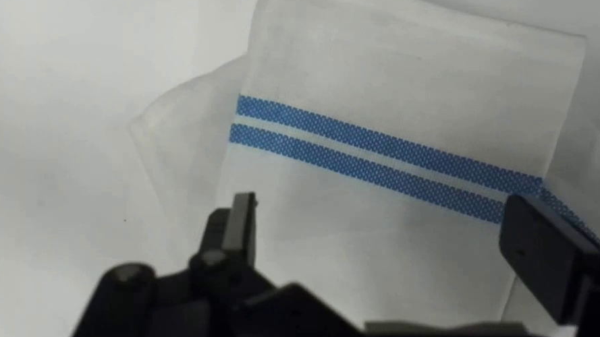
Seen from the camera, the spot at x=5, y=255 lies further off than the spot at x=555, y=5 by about 55 mm.
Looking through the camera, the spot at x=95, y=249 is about 300 mm away.
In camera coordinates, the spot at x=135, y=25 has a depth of 271 mm.
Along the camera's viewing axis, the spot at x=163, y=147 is 284 mm out.
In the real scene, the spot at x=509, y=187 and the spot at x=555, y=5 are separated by 95 mm, point to point.
